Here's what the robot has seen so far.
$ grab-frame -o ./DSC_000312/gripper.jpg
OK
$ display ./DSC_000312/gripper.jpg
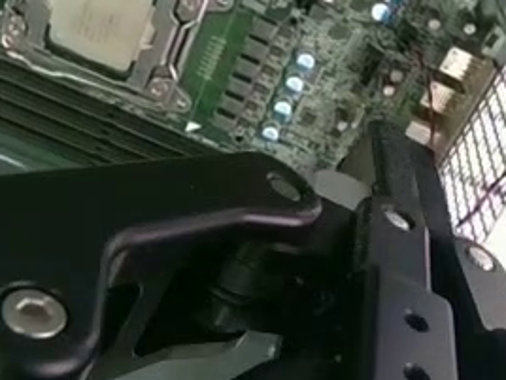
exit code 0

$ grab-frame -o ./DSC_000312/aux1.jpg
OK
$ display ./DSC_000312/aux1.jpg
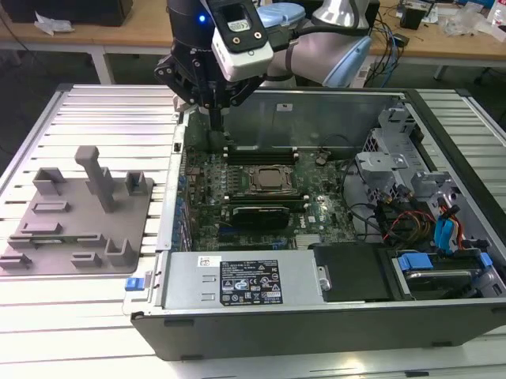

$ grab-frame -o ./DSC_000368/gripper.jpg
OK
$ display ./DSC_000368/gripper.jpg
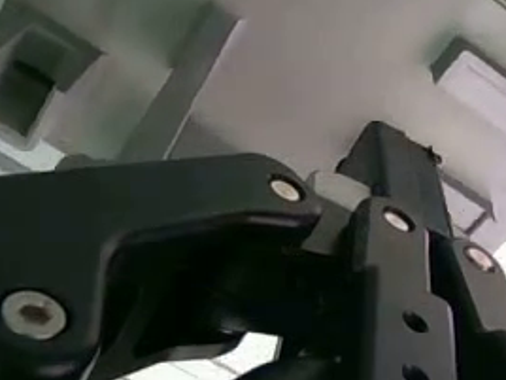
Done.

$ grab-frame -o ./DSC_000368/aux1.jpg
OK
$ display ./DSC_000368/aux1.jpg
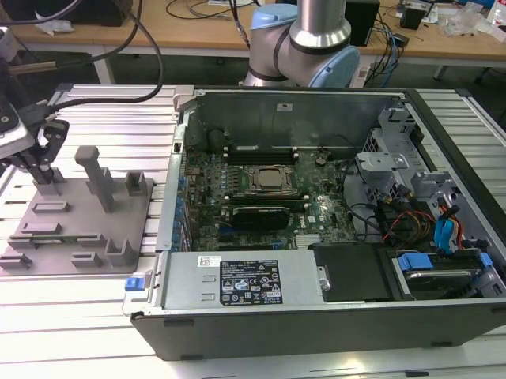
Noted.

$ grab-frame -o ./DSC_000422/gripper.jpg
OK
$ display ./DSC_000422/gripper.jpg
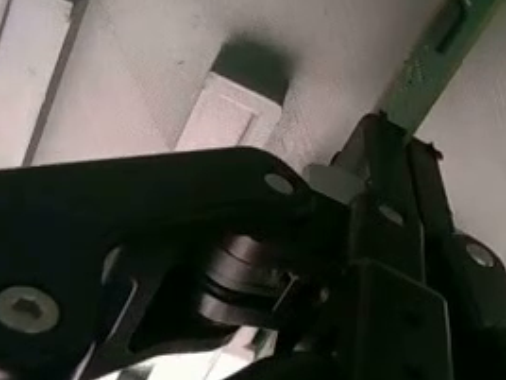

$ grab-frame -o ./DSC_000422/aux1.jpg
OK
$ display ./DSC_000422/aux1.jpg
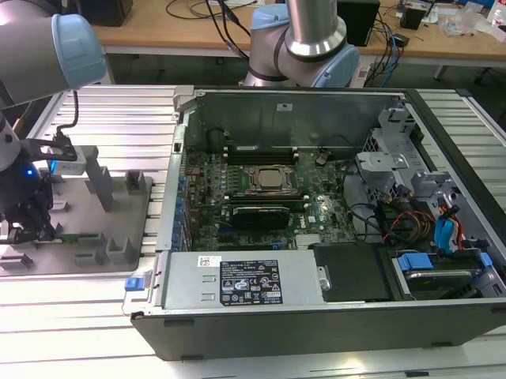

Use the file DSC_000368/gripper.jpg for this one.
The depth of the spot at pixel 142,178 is one hundred four millimetres.
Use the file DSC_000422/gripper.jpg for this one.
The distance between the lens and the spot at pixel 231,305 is one hundred twelve millimetres.
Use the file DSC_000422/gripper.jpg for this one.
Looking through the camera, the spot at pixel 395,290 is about ninety-five millimetres away.
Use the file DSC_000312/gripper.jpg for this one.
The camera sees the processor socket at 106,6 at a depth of three hundred forty-three millimetres.
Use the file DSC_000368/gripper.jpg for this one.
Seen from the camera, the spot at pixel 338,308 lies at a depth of one hundred three millimetres.
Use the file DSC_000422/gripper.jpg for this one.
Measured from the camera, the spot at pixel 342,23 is one hundred sixty-two millimetres away.
